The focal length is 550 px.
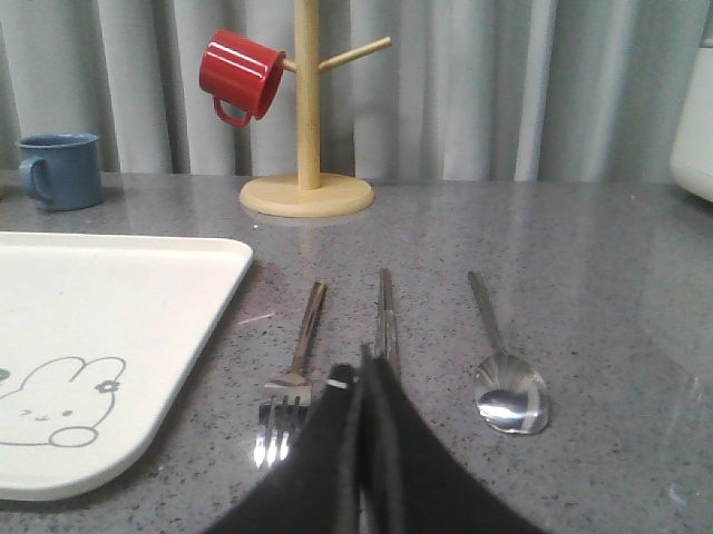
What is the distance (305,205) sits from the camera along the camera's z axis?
54.9cm

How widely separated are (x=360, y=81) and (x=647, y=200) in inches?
13.92

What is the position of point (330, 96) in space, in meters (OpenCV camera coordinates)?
(-0.028, -0.195, 0.677)

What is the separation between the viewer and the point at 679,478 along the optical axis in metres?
0.228

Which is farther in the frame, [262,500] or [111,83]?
[111,83]

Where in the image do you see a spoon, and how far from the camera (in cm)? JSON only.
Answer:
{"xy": [504, 378], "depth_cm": 29.0}

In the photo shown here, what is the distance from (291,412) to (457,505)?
200 mm

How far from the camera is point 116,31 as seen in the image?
65.2 centimetres

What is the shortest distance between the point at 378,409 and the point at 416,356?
225 mm

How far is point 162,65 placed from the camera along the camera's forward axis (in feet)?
2.261

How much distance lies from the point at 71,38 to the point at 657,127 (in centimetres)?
71.7

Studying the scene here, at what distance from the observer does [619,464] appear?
0.771ft

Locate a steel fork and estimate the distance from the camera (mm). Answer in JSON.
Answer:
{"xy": [295, 367], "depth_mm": 294}

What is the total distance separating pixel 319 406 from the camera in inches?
3.65

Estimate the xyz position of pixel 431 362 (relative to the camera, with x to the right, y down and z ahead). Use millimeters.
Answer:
(44, 60, 307)

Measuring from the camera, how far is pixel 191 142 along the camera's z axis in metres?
0.703

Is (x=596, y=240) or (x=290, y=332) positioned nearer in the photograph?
(x=290, y=332)

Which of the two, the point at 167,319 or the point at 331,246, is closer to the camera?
the point at 167,319

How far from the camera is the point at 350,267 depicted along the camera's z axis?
0.431 m
